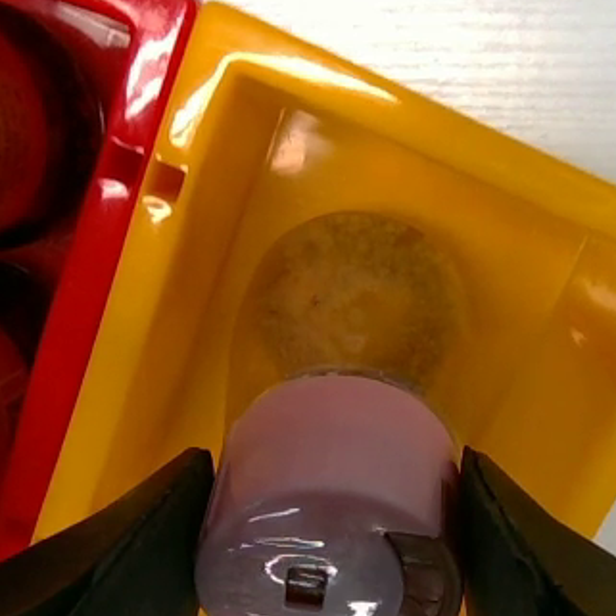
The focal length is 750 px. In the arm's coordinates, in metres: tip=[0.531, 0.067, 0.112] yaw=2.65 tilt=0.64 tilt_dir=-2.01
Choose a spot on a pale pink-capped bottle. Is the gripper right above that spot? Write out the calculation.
Pale pink-capped bottle: pixel (331, 524)
Spot straight below the gripper: (337, 465)
Error right in the image ≈ 0.001 m
Error up in the image ≈ 0.000 m
Image right, in the arm's axes = (cos(yaw), sin(yaw)) = (cos(2.65), sin(2.65)) = (-0.882, 0.472)
Image up, in the arm's axes = (-sin(yaw), cos(yaw)) = (-0.472, -0.882)
Move = error right · image right + error up · image up = 0.001 · (-0.882, 0.472) + 0.000 · (-0.472, -0.882) = (-0.001, 0.000) m
New position = tip + move = (0.531, 0.067) + (-0.001, 0.000) = (0.530, 0.067) m
Length of the move = √((-0.001)² + 0.000²) = 0.001 m
Lined up (within 0.02 m)? 0.001 < 0.02, so yes
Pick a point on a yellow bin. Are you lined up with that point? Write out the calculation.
Yellow bin: pixel (601, 323)
Spot straight below the gripper: (337, 465)
Error right in the image ≈ 0.062 m
Error up in the image ≈ 0.021 m
Image right, in the arm's axes = (cos(yaw), sin(yaw)) = (cos(2.65), sin(2.65)) = (-0.882, 0.472)
Image up, in the arm's axes = (-sin(yaw), cos(yaw)) = (-0.472, -0.882)
Move = error right · image right + error up · image up = 0.062 · (-0.882, 0.472) + 0.021 · (-0.472, -0.882) = (-0.065, 0.011) m
New position = tip + move = (0.531, 0.067) + (-0.065, 0.011) = (0.466, 0.078) m
Length of the move = √((-0.065)² + 0.011²) = 0.066 m
Lined up (within 0.02 m)? 0.066 ≥ 0.02, so no
